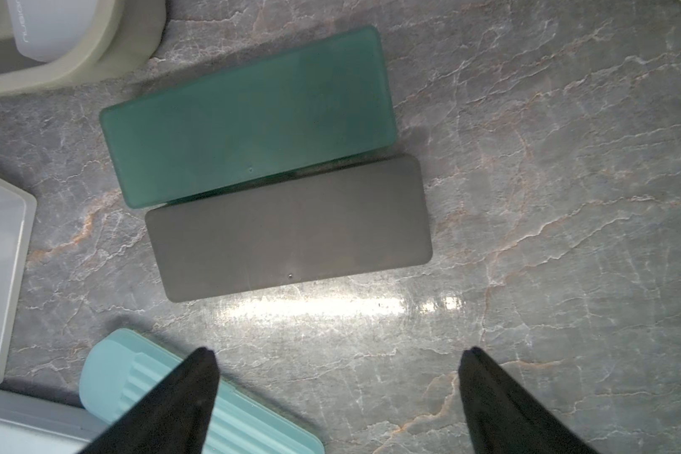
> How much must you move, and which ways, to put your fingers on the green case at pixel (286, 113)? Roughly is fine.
Go 3 cm to the left, 6 cm up and 12 cm forward.
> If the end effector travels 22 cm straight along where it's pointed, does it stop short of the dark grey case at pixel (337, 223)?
no
